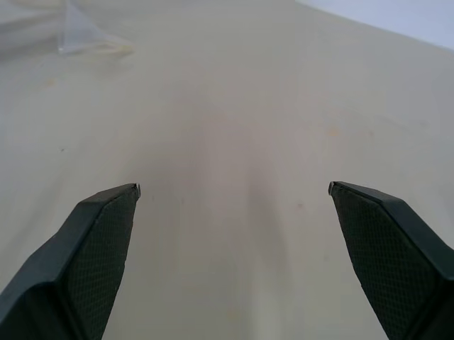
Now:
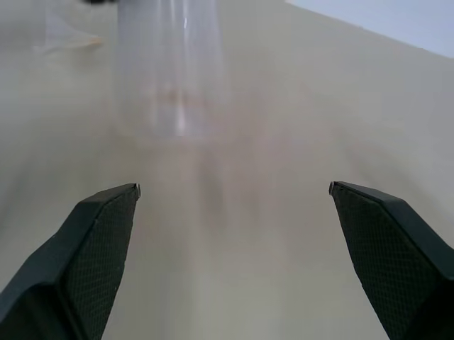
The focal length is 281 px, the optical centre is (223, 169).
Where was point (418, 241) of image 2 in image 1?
on the gripper
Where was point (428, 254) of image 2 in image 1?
on the gripper
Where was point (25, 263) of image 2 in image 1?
on the gripper
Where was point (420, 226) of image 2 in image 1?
on the gripper
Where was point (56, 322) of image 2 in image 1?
on the gripper
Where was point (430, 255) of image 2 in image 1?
on the gripper
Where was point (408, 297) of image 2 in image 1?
on the gripper
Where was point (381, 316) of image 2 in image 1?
on the gripper
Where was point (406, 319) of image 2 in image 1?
on the gripper
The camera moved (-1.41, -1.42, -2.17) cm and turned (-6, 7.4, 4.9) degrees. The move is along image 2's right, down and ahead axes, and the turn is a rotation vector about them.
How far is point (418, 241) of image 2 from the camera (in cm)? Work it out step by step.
Match in image 1: it moves with the camera, so can't triangulate
Estimated depth: about 6.0 cm
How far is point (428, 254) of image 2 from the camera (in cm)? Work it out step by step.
Match in image 1: it moves with the camera, so can't triangulate
Estimated depth: about 5.8 cm
